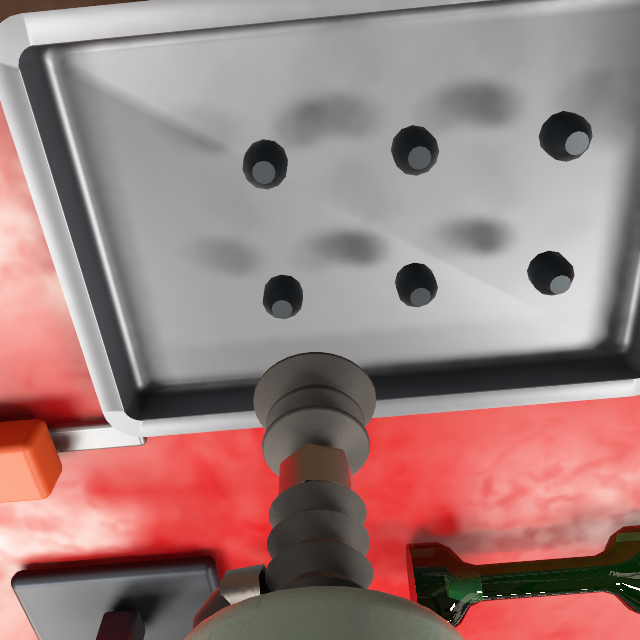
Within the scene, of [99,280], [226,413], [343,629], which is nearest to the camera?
[343,629]

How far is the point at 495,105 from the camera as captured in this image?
1.148 ft

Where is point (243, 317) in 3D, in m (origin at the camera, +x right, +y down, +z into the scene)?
(-0.052, -0.002, 0.414)

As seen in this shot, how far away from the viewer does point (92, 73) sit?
1.105ft

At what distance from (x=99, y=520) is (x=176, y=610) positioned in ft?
0.365

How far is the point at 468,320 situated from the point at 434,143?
5.77 inches

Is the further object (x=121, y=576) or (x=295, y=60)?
(x=121, y=576)

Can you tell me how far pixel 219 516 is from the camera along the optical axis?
0.509 meters

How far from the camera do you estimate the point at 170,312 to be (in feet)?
1.347

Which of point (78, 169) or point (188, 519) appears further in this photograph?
point (188, 519)

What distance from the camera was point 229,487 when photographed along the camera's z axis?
49.3 cm

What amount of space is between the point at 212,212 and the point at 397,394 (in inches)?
6.77

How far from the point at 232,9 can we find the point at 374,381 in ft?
0.821

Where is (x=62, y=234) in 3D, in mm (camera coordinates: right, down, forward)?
(-148, -49, 348)

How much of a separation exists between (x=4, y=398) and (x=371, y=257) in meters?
0.287

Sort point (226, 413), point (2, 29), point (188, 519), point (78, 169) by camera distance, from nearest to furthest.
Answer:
point (2, 29) → point (78, 169) → point (226, 413) → point (188, 519)

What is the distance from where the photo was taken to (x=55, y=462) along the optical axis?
449mm

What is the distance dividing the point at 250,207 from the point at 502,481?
304mm

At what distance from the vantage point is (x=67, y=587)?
0.521m

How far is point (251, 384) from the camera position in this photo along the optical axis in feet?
1.435

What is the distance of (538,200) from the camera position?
0.378 m

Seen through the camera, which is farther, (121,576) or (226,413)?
(121,576)

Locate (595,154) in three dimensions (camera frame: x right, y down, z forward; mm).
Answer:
(166, -100, 365)
